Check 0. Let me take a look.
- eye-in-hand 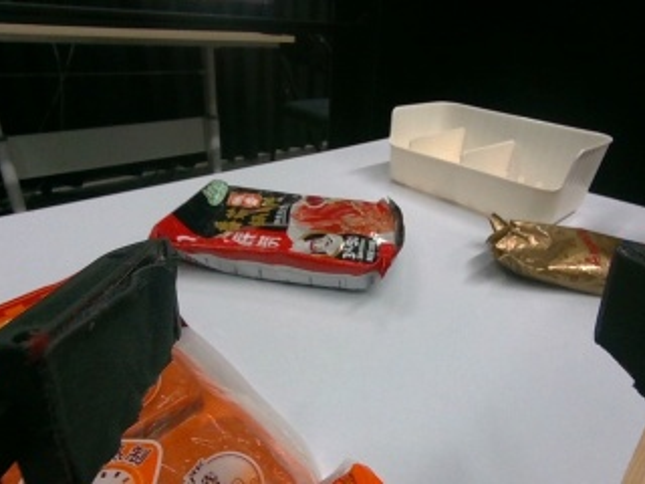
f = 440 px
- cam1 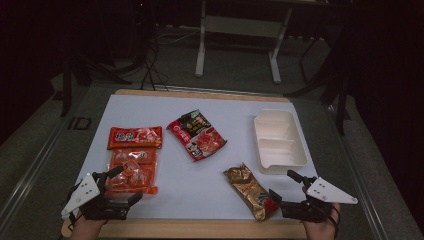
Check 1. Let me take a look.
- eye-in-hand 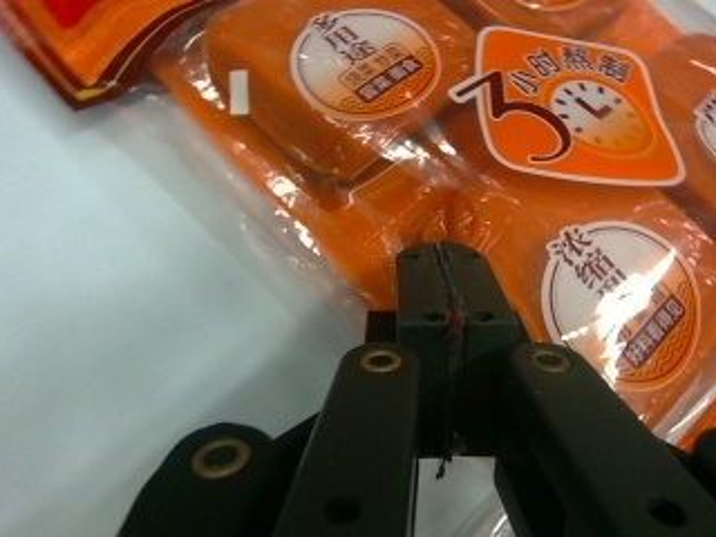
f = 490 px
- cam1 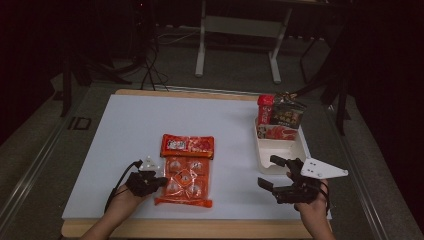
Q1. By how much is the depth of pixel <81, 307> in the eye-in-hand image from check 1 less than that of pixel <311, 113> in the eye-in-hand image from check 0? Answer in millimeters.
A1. 1751 mm

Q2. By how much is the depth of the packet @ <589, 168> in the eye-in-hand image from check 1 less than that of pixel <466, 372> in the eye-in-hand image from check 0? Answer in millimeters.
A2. 164 mm

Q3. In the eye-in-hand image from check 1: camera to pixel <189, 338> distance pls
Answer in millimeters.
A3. 113 mm

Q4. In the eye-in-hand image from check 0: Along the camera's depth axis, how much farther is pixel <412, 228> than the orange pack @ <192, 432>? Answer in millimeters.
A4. 250 mm

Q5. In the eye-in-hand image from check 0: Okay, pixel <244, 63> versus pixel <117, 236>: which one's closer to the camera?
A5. pixel <117, 236>

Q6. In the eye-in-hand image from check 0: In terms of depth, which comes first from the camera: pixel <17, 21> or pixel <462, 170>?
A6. pixel <462, 170>

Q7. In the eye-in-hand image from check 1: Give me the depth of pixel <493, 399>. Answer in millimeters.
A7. 76 mm

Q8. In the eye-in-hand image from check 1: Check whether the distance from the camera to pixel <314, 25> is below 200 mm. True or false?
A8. true

